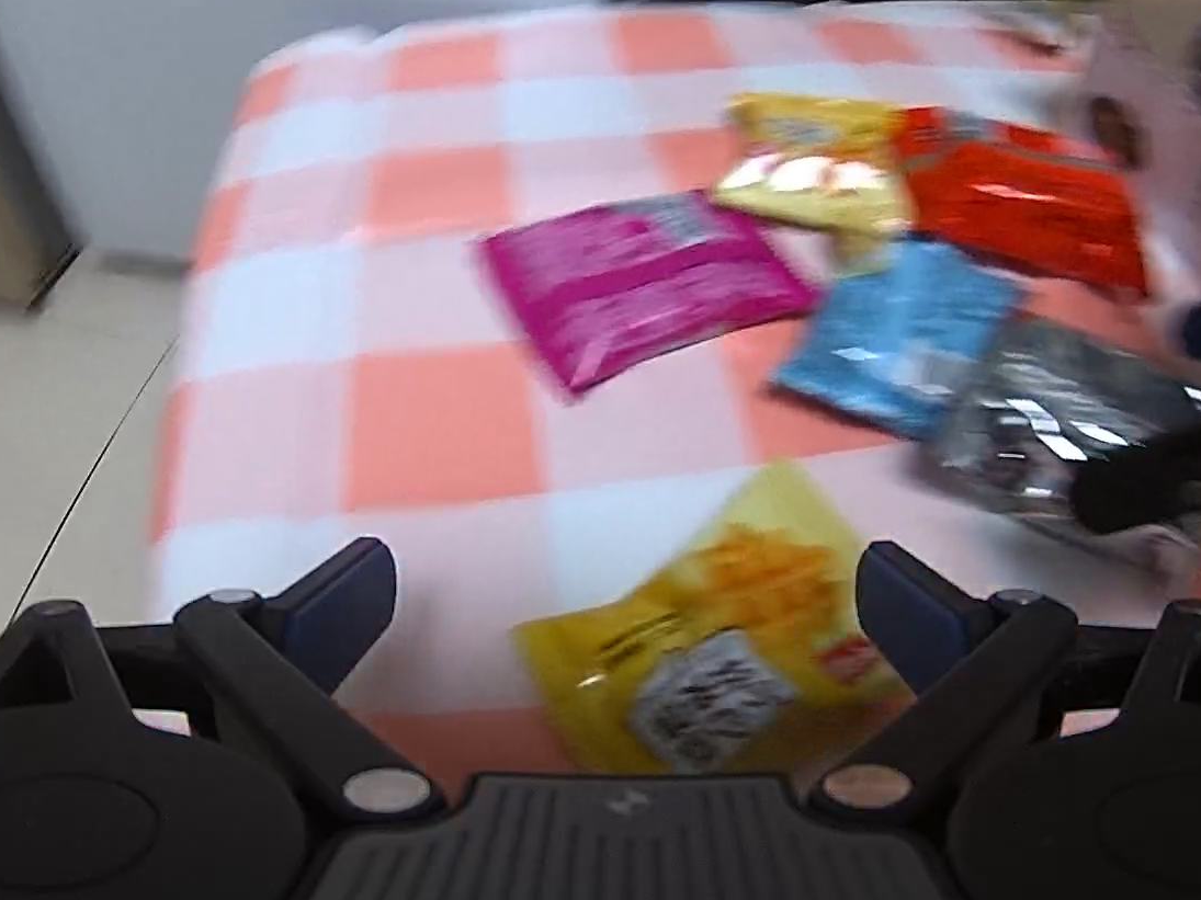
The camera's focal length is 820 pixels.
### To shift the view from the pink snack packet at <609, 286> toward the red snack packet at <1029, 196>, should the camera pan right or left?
right

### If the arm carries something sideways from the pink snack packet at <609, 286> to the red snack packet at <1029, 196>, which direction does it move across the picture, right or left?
right

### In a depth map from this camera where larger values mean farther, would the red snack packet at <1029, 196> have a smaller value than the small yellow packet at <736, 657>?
no

